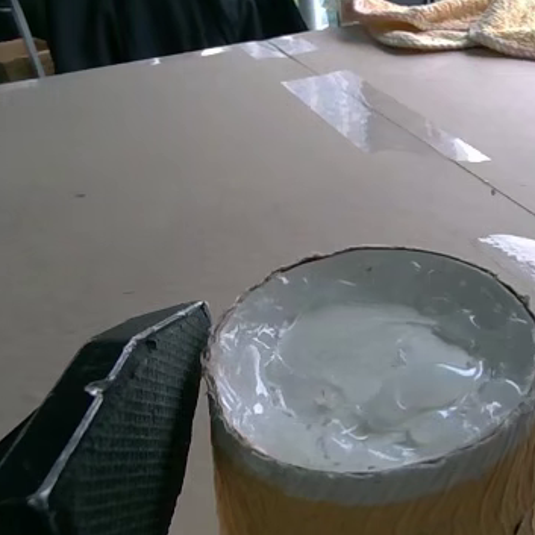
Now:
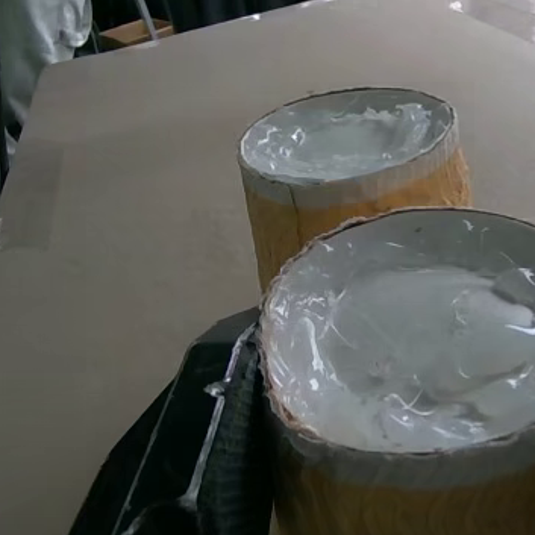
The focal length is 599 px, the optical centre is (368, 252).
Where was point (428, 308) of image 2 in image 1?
moved
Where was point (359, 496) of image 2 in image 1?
on the gripper
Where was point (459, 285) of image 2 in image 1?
moved
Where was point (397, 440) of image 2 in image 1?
moved
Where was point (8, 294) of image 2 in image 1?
out of view
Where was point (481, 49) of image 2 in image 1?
[301, 146]
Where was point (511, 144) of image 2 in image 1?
hidden
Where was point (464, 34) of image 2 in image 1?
[292, 122]
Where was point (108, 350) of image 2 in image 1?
out of view
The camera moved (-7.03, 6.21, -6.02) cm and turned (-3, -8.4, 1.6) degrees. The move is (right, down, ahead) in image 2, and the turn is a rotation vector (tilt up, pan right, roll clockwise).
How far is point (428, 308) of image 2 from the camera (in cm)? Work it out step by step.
In image 1: it moved, so can't triangulate
Depth ≈ 8.8 cm
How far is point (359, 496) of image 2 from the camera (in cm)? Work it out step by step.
In image 1: it moves with the camera, so can't triangulate
Depth ≈ 6.7 cm
